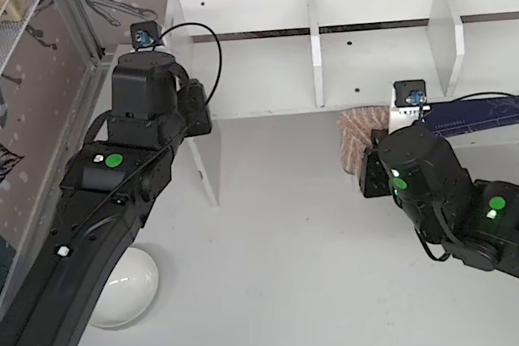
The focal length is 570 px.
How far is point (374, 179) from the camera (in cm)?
68.3
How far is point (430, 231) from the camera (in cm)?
59.7
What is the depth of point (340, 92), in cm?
83.5
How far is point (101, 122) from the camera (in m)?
0.58
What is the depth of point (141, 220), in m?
0.54
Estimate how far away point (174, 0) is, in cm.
80.8
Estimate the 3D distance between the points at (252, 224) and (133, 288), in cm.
20.6
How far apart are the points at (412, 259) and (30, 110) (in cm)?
72.7
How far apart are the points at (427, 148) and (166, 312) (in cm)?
55.1
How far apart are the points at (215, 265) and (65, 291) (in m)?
0.49
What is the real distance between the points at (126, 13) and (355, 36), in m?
0.58
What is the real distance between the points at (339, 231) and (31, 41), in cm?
66.7
